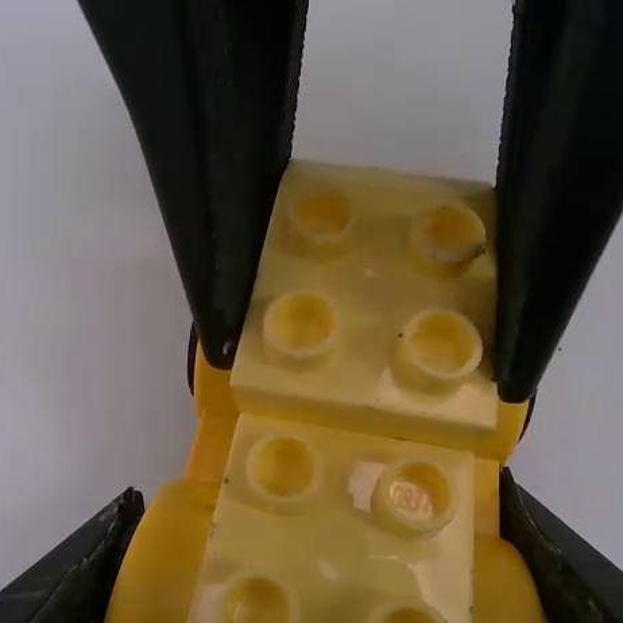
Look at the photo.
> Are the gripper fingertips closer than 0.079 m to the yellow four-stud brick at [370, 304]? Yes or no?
Yes.
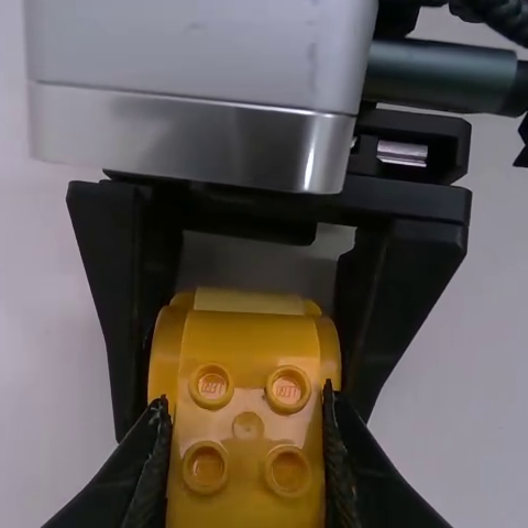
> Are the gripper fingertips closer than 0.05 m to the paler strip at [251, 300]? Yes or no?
Yes.
